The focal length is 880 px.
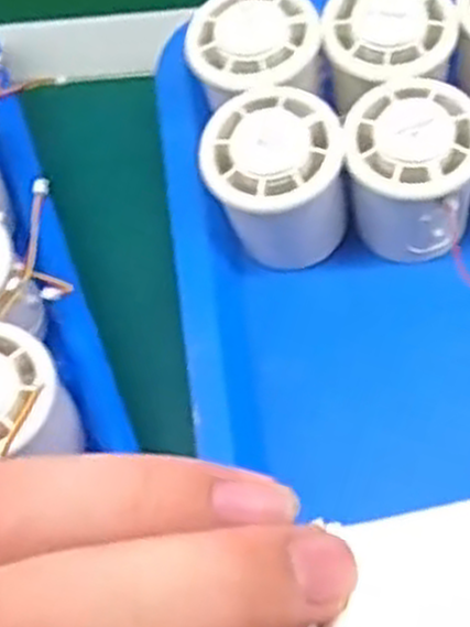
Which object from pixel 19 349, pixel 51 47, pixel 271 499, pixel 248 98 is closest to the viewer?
pixel 271 499

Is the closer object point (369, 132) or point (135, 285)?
point (369, 132)

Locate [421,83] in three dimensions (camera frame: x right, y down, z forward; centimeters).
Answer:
(7.8, -9.4, 37.5)

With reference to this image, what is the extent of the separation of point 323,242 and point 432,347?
0.07m

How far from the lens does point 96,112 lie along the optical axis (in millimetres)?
472

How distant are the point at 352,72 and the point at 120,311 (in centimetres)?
15.2

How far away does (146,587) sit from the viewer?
0.358 feet

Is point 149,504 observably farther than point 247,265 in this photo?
No

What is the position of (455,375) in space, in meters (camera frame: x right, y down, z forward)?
(0.100, 0.027, 0.390)

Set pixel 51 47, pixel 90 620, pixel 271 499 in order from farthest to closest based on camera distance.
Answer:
pixel 51 47 → pixel 271 499 → pixel 90 620

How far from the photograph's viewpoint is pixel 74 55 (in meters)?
0.49

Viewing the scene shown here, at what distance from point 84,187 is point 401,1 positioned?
6.89 inches

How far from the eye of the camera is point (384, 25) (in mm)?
390

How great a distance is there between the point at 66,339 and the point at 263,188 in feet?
0.34

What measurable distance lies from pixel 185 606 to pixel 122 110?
0.39 m

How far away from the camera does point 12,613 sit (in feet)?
0.35

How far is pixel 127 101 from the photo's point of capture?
47.7 cm

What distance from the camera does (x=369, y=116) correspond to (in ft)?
1.20

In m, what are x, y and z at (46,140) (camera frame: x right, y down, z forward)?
(-0.090, -0.081, 0.460)

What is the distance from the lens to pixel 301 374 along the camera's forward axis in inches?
15.21

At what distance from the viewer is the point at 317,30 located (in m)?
0.39

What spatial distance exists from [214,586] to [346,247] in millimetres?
306

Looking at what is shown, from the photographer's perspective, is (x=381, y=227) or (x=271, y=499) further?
(x=381, y=227)
